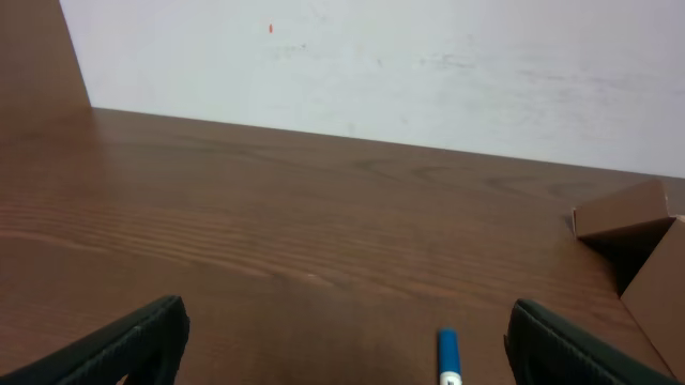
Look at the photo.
finger alignment to the blue marker:
8.0 centimeters right, 15.3 centimeters down
hand lateral shift for the box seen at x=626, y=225:
27.5 centimeters right
jaw tips to the box forward along the gripper's pointing direction:
21.8 centimeters
